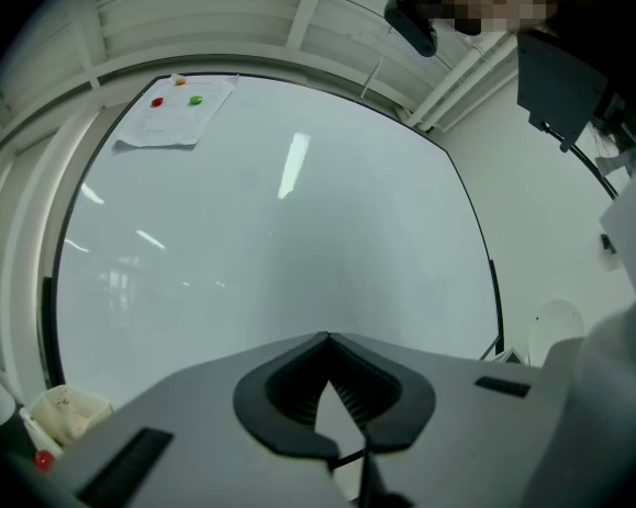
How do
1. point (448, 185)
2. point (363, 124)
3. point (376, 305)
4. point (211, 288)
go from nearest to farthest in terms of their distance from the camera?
point (211, 288), point (376, 305), point (363, 124), point (448, 185)

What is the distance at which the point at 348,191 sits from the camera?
0.314m

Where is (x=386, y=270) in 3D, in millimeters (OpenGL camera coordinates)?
(127, -31, -293)

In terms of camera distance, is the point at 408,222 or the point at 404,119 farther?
the point at 404,119

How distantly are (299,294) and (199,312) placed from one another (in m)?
0.136

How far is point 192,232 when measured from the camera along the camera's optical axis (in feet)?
0.668

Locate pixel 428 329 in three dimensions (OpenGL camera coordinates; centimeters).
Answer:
(23.7, -16.4, -29.4)

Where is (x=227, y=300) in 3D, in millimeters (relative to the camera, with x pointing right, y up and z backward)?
(-118, -60, -199)

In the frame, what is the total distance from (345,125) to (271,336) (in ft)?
1.671

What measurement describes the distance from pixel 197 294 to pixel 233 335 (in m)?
0.070

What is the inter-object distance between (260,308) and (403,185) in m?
0.434

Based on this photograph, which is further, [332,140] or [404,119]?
[404,119]

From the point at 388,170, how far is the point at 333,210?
22.8 cm

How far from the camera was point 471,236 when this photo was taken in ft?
1.580

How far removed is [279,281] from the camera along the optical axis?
8.93 inches

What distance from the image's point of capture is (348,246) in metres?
0.279

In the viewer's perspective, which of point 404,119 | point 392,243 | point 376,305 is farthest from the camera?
point 404,119

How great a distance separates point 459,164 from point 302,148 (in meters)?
1.875

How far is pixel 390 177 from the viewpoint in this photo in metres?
0.377

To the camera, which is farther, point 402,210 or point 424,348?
point 402,210

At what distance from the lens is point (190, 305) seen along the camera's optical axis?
181 mm

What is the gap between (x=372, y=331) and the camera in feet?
0.821

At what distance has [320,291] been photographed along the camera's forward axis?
0.242 meters
